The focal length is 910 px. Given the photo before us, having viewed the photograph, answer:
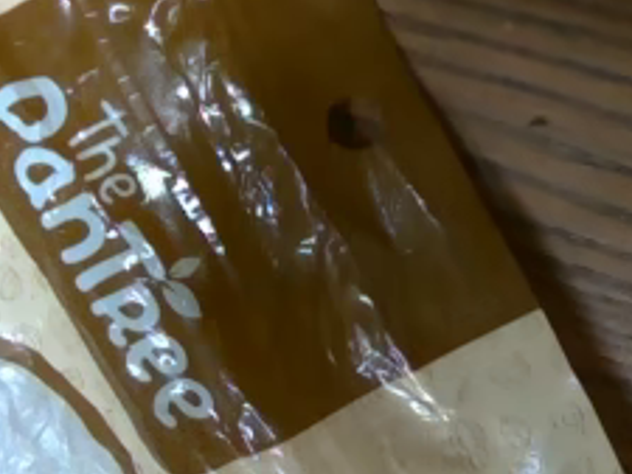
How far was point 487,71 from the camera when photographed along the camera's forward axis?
127 mm

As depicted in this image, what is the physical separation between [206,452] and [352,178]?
0.153ft

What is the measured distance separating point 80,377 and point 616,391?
8.1 centimetres

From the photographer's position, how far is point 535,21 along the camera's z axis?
0.402 feet

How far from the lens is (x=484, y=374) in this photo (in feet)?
0.424

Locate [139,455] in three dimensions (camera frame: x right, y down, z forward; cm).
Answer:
(-2.7, 3.4, 14.6)

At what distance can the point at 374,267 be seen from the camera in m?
0.129

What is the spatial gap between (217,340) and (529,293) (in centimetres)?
4.5

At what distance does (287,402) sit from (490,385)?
0.096 feet

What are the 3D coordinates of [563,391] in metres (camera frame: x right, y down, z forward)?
(0.036, 0.022, 0.127)

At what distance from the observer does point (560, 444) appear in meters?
0.128

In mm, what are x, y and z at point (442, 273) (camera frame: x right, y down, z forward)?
(18, 5, 128)

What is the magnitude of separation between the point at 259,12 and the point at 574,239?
2.13 inches

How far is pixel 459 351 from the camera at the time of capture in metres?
0.129

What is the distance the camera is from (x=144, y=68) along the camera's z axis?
127 mm

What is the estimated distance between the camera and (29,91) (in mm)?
130

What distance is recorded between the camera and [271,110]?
127mm

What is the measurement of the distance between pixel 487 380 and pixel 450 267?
1.7 centimetres
